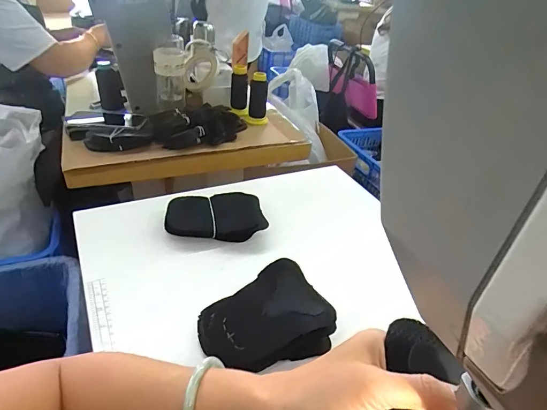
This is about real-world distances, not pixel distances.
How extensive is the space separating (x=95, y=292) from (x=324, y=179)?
1.489 ft

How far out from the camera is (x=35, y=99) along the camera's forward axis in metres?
1.02

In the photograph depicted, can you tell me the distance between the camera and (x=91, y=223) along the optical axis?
1.767ft

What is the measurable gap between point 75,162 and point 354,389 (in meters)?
0.66

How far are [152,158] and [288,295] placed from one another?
0.44m

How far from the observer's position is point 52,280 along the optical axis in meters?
0.71

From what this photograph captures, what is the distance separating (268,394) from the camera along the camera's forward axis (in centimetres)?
21.9

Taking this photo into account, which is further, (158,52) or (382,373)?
(158,52)

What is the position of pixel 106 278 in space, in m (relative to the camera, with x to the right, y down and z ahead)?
(-0.223, 0.098, 0.472)

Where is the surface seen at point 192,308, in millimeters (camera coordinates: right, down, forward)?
(-111, 142, 491)

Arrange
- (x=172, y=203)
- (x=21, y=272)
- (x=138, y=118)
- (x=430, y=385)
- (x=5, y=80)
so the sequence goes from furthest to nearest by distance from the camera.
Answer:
(x=5, y=80), (x=138, y=118), (x=21, y=272), (x=172, y=203), (x=430, y=385)

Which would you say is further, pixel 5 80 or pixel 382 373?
pixel 5 80

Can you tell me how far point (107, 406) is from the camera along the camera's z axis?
0.28 meters

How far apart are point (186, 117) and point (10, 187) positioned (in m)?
0.38

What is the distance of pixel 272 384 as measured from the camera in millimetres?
224

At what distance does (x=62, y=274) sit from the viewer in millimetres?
688

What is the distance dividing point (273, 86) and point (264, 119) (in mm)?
605

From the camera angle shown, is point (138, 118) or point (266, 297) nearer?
point (266, 297)

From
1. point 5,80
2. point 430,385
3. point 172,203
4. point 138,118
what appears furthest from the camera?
point 5,80

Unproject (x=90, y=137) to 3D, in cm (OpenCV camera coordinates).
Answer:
(-35.9, -13.3, 69.7)

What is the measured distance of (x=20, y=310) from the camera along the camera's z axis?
0.69m

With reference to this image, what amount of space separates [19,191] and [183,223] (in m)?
0.43

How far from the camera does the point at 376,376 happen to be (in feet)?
0.66
